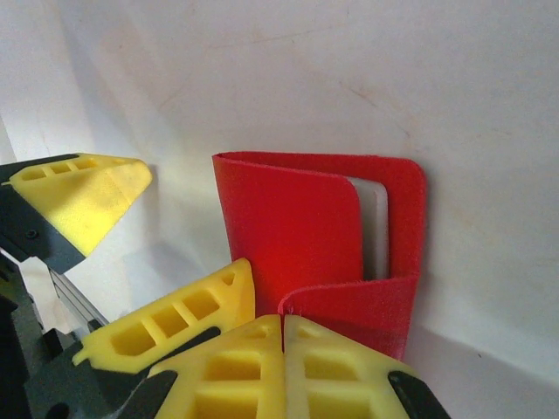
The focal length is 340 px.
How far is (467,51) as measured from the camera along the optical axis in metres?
0.076

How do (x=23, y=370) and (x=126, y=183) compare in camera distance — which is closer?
(x=23, y=370)

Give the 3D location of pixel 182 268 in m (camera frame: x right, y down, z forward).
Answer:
(-0.060, 0.037, 0.215)

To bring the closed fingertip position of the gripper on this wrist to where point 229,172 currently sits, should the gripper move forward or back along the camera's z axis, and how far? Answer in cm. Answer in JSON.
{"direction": "forward", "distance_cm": 3.6}

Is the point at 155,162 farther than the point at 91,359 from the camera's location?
Yes

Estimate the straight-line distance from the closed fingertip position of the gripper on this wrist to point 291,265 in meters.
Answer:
0.029

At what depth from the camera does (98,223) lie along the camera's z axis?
19.1 cm

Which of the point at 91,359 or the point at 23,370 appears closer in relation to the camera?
the point at 91,359

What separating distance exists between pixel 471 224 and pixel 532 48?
4.1 centimetres

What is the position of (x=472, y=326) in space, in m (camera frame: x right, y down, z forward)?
(0.054, 0.033, 0.095)

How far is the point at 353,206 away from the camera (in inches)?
3.72

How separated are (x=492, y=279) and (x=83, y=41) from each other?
251 millimetres

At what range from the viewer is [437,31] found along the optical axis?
0.079 metres

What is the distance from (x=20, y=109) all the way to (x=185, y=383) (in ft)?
1.502

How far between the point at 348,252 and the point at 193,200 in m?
0.104

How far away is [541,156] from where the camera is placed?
7.2 cm

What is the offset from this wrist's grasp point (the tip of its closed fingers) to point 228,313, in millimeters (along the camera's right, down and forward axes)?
(-18, 1, 20)

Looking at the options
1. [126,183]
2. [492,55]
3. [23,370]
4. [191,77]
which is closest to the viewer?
[492,55]

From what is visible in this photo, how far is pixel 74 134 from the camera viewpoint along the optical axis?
28.3 centimetres

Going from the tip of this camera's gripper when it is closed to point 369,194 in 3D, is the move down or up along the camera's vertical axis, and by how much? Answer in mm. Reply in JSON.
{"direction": "up", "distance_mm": 38}

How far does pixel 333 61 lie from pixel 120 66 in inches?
5.66

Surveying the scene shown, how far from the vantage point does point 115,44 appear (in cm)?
18.6

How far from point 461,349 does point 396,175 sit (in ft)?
0.180

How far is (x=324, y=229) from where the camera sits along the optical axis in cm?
10.4

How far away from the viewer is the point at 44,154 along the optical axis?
0.383 m

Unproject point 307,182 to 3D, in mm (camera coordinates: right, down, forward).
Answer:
(9, -8, 104)

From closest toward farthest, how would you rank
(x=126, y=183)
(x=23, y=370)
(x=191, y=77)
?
(x=23, y=370), (x=191, y=77), (x=126, y=183)
